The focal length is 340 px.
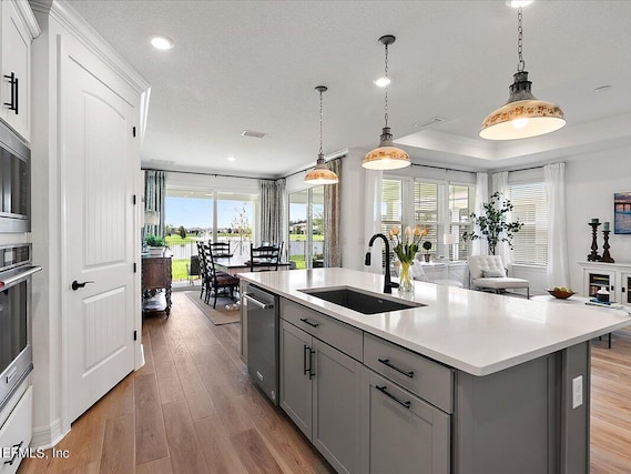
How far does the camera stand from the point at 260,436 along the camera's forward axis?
2138mm

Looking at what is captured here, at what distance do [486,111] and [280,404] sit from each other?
408 centimetres

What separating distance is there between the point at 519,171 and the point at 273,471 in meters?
7.26

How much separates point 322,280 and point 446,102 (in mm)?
2510

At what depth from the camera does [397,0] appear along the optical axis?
2.13m

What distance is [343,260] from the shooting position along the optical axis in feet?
19.6

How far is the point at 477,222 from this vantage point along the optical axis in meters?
7.19

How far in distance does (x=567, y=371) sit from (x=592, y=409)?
1.65 meters

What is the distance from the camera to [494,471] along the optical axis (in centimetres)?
124

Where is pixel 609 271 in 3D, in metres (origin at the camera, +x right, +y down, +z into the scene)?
(4.56, 0.53, 5.47)

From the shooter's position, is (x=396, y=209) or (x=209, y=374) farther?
(x=396, y=209)

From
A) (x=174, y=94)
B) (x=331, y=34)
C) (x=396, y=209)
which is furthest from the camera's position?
(x=396, y=209)

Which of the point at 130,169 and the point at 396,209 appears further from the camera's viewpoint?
the point at 396,209

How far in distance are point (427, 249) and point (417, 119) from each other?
310 cm

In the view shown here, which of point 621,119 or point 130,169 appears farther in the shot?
point 621,119

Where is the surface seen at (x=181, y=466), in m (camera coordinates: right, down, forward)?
(-0.74, 1.27, 1.85)

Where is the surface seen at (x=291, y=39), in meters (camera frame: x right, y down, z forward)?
(-0.18, -1.47, 2.53)

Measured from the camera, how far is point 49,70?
6.59 feet

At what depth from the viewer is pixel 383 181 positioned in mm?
6373

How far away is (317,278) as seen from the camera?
2.97m

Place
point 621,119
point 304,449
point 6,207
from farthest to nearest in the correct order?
point 621,119 > point 304,449 > point 6,207

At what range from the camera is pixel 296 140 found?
5219 millimetres

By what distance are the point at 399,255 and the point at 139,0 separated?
2.30 m
